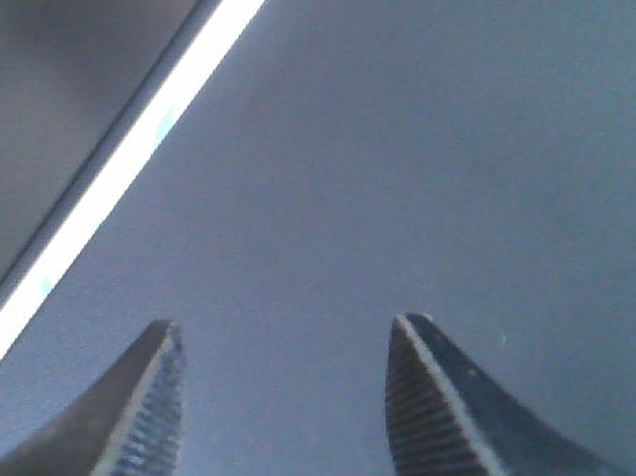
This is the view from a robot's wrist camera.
Judging by eye, point (328, 464) is 33.6cm from the camera.
Judging by eye, point (214, 457) is 30.3cm from the camera.
Judging by eye, point (145, 71) is 24.4cm from the camera.
Judging by eye, point (210, 141) is 26.0cm from the camera.
